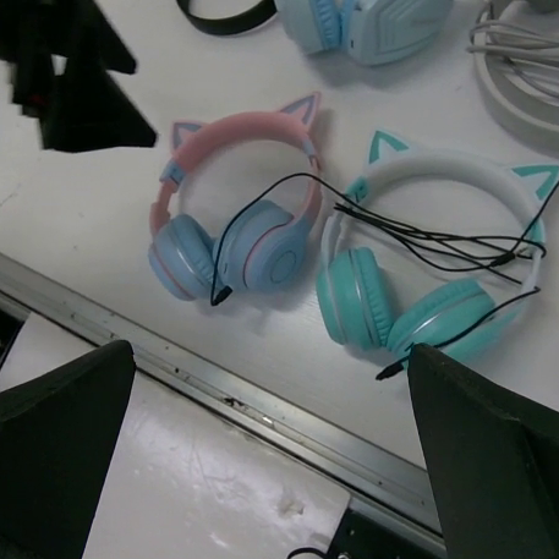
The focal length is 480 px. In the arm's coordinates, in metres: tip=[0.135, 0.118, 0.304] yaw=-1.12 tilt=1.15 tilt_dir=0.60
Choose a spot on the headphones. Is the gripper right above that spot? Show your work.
Headphones: at (378, 31)
Spot straight below the gripper: (389, 393)
Error right in the picture ~ 0.014 m (measured in the arm's xy plane; from this camera angle, the point appears left of the landing spot)
Error up in the picture ~ 0.315 m
Picture right, in the arm's axes = (cos(yaw), sin(yaw)) = (cos(-1.12), sin(-1.12)) = (0.436, -0.900)
Picture up, in the arm's axes = (-sin(yaw), cos(yaw)) = (0.900, 0.436)
Move = error right * picture right + error up * picture up = 0.014 * (0.436, -0.900) + 0.315 * (0.900, 0.436) = (0.290, 0.125) m
New position = tip + move = (0.135, 0.118) + (0.290, 0.125) = (0.425, 0.243) m
Length of the move = sqrt(0.290**2 + 0.125**2) = 0.316 m
Lined up (within 0.02 m)? 0.316 >= 0.02, so no
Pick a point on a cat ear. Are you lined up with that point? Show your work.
Cat ear: at (305, 109)
Spot straight below the gripper: (389, 393)
Error right in the picture ~ -0.066 m
Error up in the picture ~ 0.275 m
Picture right, in the arm's axes = (cos(yaw), sin(yaw)) = (cos(-1.12), sin(-1.12)) = (0.436, -0.900)
Picture up, in the arm's axes = (-sin(yaw), cos(yaw)) = (0.900, 0.436)
Move = error right * picture right + error up * picture up = -0.066 * (0.436, -0.900) + 0.275 * (0.900, 0.436) = (0.219, 0.179) m
New position = tip + move = (0.135, 0.118) + (0.219, 0.179) = (0.354, 0.297) m
Length of the move = sqrt(0.219**2 + 0.179**2) = 0.283 m
Lined up (within 0.02 m)? 0.283 >= 0.02, so no
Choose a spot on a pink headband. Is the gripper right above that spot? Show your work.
Pink headband: at (193, 140)
Spot straight below the gripper: (389, 393)
Error right in the picture ~ -0.190 m
Error up in the picture ~ 0.264 m
Picture right, in the arm's axes = (cos(yaw), sin(yaw)) = (cos(-1.12), sin(-1.12)) = (0.436, -0.900)
Picture up, in the arm's axes = (-sin(yaw), cos(yaw)) = (0.900, 0.436)
Move = error right * picture right + error up * picture up = -0.190 * (0.436, -0.900) + 0.264 * (0.900, 0.436) = (0.155, 0.286) m
New position = tip + move = (0.135, 0.118) + (0.155, 0.286) = (0.290, 0.404) m
Length of the move = sqrt(0.155**2 + 0.286**2) = 0.325 m
Lined up (within 0.02 m)? 0.325 >= 0.02, so no
